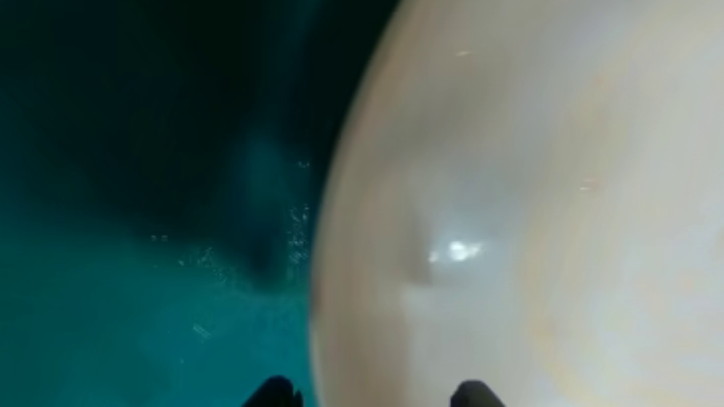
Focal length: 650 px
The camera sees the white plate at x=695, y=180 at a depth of 0.112 m.
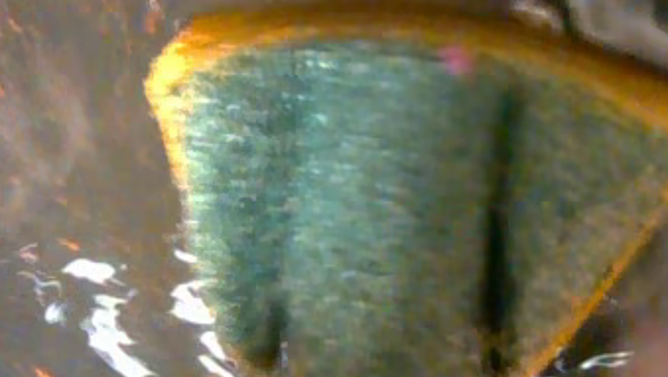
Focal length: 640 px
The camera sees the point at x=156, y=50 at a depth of 0.086 m.
